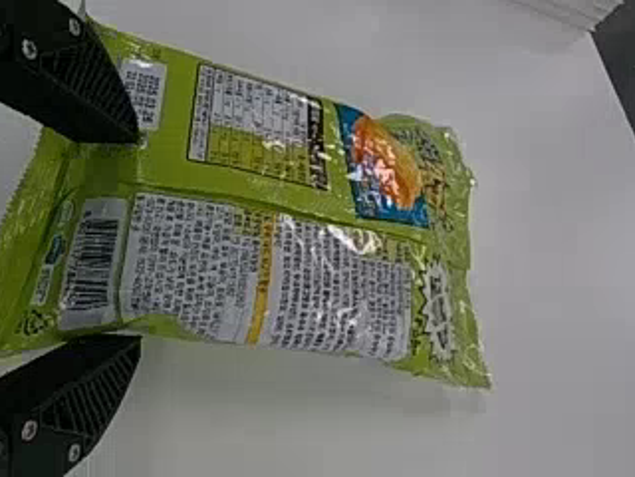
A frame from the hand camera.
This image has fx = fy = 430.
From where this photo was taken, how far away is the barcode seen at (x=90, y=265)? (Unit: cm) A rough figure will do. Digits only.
16

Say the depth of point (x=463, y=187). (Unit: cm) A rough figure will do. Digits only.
27

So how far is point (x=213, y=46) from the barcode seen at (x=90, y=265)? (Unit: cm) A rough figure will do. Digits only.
19

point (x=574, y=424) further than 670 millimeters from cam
no

